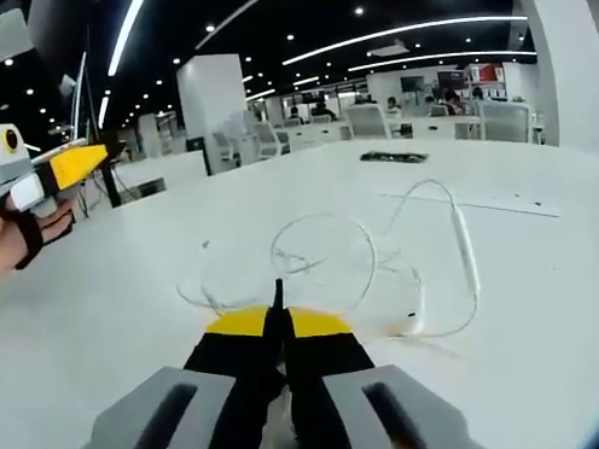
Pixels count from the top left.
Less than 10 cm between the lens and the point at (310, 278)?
no
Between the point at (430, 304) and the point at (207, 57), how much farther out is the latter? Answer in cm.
around 373.2 cm
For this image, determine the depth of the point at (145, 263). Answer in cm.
around 22.0 cm
